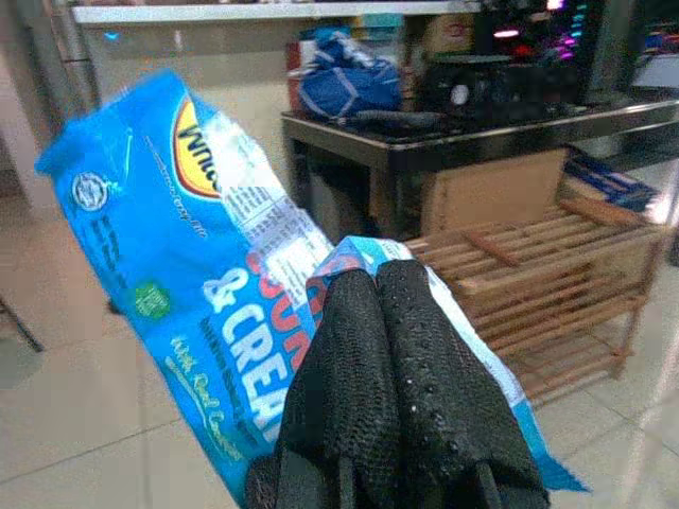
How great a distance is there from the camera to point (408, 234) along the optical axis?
1009mm

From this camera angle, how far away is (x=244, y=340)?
0.137 metres

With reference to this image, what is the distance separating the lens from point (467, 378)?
0.063 meters

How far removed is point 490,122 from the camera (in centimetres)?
102.5

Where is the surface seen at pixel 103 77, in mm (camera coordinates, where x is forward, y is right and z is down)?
(1166, -654, -486)

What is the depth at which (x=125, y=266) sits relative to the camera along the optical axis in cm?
14.2

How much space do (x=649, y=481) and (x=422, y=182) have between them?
788 mm

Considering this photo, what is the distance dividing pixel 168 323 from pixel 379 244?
78mm

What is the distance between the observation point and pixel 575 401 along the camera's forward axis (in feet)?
3.469

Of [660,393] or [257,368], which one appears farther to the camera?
[660,393]

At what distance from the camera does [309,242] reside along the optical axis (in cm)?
14.8

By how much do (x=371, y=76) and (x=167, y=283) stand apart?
113.0 cm

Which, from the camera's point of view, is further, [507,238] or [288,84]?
[288,84]

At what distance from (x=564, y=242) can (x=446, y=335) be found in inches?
38.84

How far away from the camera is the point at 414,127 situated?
0.976m

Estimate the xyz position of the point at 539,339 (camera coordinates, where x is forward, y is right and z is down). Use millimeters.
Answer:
(930, 425, 182)

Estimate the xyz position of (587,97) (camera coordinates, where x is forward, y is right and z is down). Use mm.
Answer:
(1052, 600, -391)

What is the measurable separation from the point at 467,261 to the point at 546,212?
0.323m

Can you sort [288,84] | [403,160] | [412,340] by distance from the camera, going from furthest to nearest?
[288,84], [403,160], [412,340]

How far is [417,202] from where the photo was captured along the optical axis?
1.002 meters

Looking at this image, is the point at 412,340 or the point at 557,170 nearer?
the point at 412,340

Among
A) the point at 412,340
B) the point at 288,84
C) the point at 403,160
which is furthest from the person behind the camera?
the point at 288,84

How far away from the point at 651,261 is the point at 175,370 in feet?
3.689
